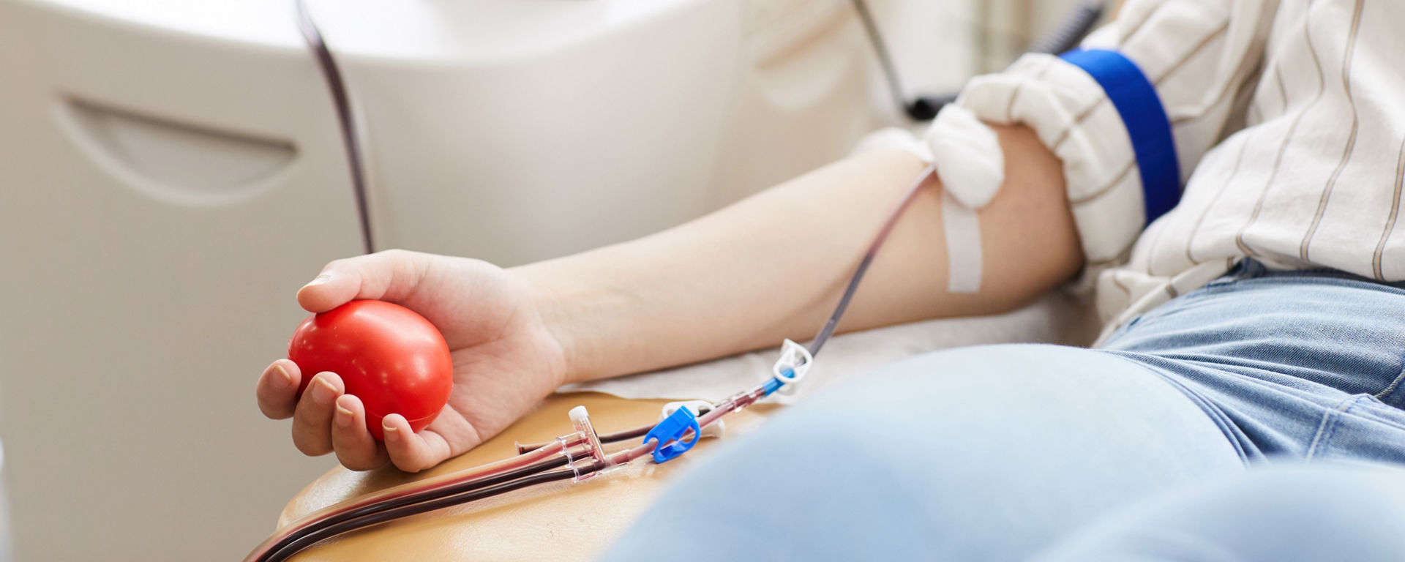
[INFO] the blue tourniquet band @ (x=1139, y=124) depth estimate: 582 mm
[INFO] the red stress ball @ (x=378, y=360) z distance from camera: 413 mm
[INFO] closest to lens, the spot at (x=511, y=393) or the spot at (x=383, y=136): the spot at (x=511, y=393)
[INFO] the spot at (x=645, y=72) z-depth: 667 mm
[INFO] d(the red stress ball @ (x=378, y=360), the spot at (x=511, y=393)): 86 mm
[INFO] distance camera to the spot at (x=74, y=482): 624 mm
